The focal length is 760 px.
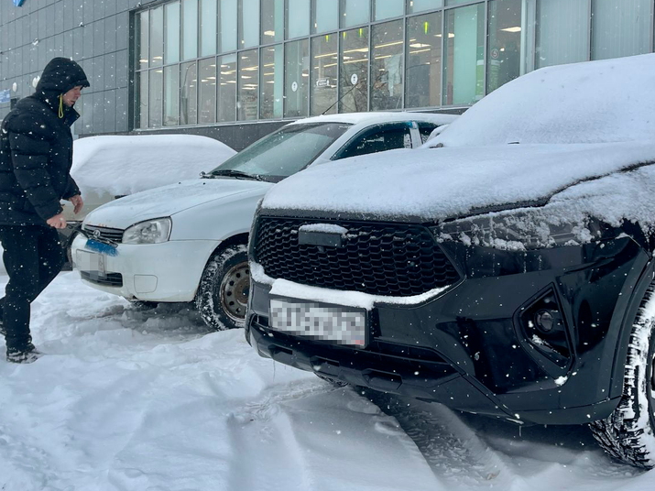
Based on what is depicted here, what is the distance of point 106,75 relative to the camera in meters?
25.6

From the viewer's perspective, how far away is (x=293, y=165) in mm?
5515

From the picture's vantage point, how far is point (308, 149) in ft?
18.4

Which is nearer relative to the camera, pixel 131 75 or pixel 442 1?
pixel 442 1

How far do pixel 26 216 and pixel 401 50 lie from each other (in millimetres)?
11120

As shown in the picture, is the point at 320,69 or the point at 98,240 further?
the point at 320,69

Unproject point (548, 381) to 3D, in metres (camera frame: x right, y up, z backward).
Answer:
(0.72, -0.44, -2.48)

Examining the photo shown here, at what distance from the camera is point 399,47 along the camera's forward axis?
48.0 feet

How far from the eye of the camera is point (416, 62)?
47.0ft

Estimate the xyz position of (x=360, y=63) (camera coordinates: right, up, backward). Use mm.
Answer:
(691, 3807, -15634)

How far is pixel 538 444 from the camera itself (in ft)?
10.2

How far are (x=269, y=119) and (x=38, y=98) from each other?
1372cm

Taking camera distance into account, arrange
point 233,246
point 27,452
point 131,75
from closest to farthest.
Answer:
point 27,452 → point 233,246 → point 131,75

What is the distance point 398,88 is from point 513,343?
1273 cm

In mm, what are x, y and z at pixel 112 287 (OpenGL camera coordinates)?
(-1412, -269, -5091)

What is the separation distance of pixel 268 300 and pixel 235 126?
16.7 metres

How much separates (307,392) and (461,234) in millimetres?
1581

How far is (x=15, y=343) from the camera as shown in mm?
4624

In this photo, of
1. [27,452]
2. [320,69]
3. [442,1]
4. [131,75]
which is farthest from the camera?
[131,75]

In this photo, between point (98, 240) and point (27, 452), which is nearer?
point (27, 452)

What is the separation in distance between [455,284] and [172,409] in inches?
64.8

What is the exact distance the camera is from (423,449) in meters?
3.11

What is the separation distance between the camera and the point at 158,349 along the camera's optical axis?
4664mm
